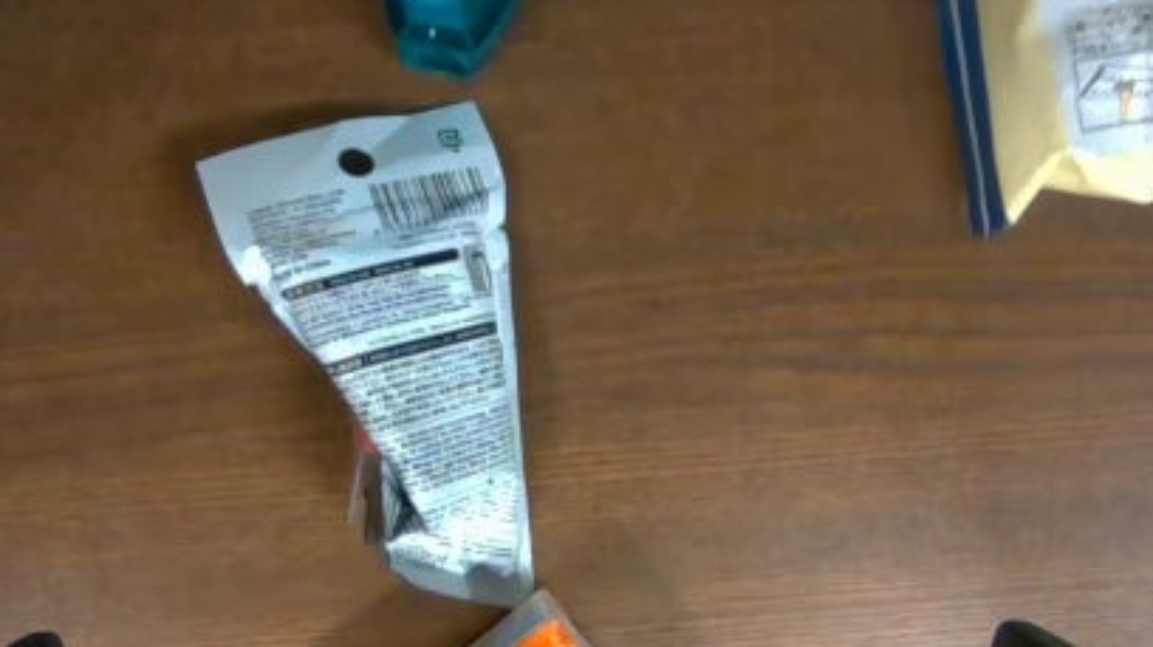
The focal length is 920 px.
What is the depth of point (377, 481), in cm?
23.7
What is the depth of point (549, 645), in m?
0.237
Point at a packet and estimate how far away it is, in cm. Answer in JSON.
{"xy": [360, 202], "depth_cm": 24.0}
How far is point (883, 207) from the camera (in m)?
0.274
